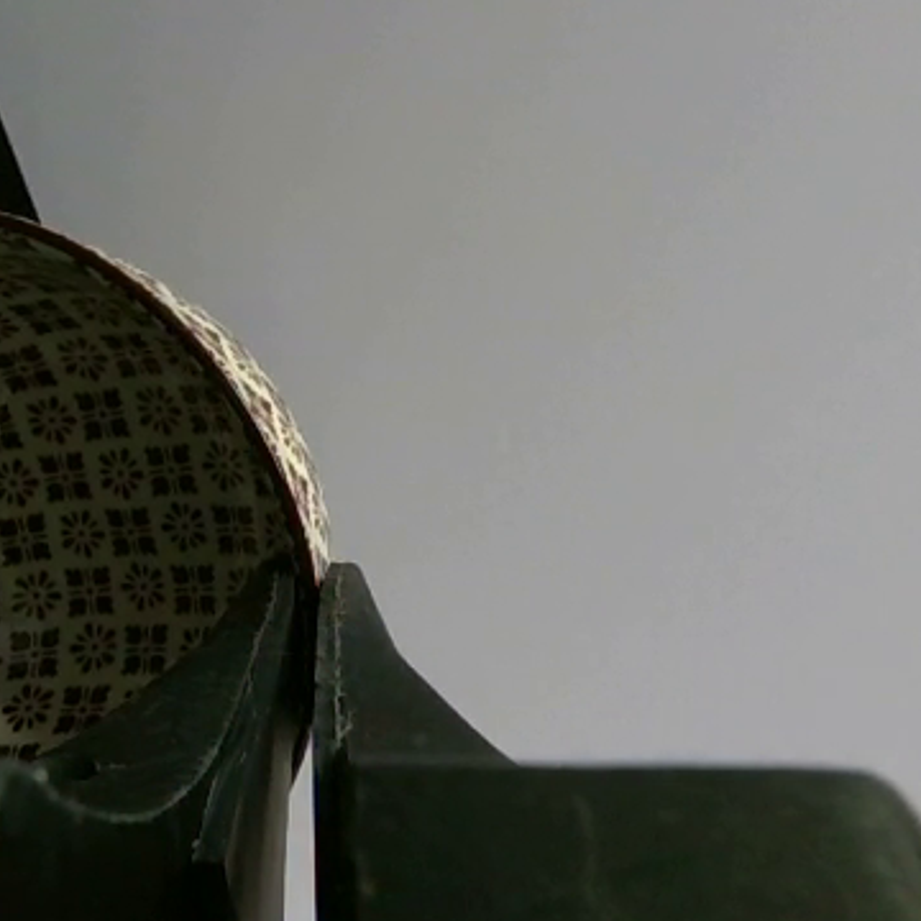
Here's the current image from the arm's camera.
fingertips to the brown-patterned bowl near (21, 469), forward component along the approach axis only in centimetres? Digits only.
3.6
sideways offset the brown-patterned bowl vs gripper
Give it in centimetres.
5.5 left
